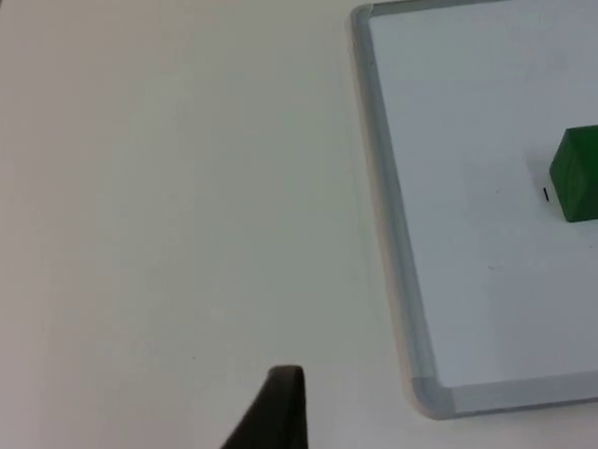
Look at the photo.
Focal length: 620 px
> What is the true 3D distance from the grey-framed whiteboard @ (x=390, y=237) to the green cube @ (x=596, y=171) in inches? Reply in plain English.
The distance separating the grey-framed whiteboard @ (x=390, y=237) and the green cube @ (x=596, y=171) is roughly 5.6in.
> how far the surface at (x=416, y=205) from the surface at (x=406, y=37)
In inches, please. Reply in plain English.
Measured point to point, the surface at (x=416, y=205) and the surface at (x=406, y=37) are 7.3in apart.
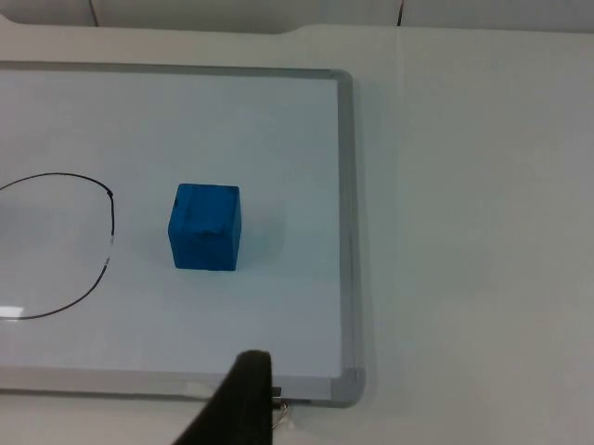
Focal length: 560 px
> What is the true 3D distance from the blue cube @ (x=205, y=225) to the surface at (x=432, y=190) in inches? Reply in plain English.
The distance separating the blue cube @ (x=205, y=225) and the surface at (x=432, y=190) is roughly 8.8in.
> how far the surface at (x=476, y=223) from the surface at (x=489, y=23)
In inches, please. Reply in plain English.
Measured point to point, the surface at (x=476, y=223) and the surface at (x=489, y=23) are 13.9in apart.
